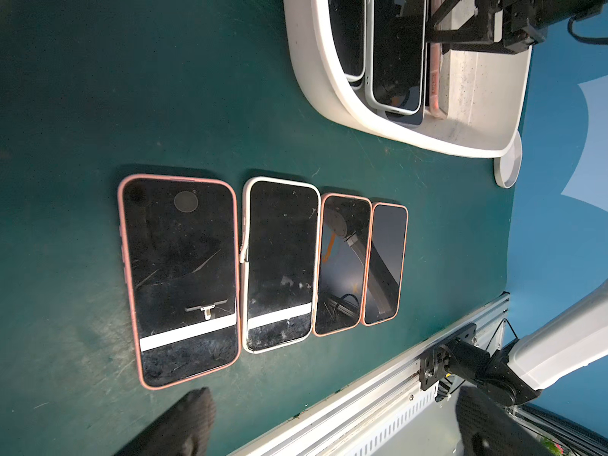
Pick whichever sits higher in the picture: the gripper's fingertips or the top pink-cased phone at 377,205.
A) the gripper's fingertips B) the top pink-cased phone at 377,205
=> B
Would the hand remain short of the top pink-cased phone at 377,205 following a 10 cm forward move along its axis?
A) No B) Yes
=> B
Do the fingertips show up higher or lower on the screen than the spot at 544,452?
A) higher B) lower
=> A
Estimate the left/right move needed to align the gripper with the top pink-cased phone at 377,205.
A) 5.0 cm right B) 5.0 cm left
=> A
